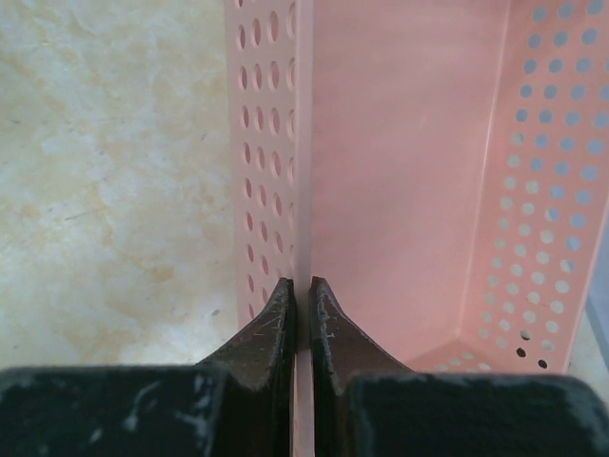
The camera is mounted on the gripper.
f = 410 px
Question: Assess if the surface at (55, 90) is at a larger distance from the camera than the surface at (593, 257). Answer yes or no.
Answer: Yes.

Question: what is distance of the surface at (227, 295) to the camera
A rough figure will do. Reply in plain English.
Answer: 37 cm.

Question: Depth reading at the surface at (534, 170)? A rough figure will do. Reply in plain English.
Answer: That's 25 cm.

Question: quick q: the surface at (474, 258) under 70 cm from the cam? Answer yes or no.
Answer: Yes.

